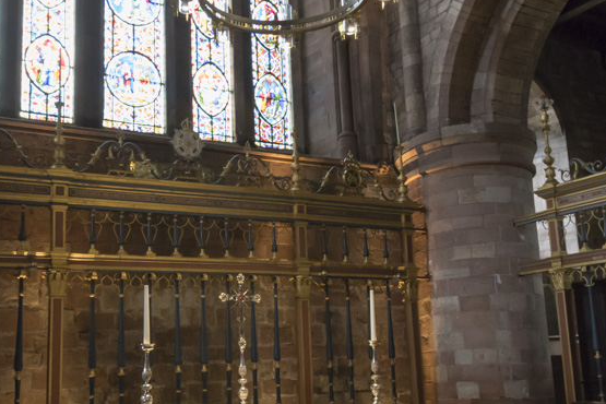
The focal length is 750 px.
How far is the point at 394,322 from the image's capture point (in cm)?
843

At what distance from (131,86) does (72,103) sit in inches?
28.7

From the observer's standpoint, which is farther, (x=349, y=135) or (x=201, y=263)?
(x=349, y=135)

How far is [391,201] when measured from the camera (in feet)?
27.4

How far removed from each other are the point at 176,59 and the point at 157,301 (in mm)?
2960

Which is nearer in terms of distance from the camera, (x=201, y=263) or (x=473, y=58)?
(x=201, y=263)

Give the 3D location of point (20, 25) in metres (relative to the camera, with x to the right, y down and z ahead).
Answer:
(-2.99, -1.87, 7.83)

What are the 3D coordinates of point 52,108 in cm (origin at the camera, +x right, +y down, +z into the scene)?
(-269, -101, 796)

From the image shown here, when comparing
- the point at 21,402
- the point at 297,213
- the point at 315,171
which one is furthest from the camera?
the point at 315,171

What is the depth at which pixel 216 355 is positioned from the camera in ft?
24.4

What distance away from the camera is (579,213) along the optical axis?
740 centimetres

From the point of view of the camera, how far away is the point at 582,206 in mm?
7228

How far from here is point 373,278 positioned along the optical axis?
7941 mm

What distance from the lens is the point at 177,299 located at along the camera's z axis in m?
6.52

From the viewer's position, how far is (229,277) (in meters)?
6.87

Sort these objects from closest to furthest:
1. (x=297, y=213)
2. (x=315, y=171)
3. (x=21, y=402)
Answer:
(x=21, y=402) < (x=297, y=213) < (x=315, y=171)

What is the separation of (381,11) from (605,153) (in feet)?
18.8

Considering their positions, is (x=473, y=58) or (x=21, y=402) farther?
(x=473, y=58)

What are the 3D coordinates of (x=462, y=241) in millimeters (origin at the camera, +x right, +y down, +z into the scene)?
(1690, 430, 8193)

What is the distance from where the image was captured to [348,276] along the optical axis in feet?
25.0

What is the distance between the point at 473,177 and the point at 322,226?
179 centimetres

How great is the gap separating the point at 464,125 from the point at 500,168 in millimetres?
612

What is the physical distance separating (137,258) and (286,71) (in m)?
4.14
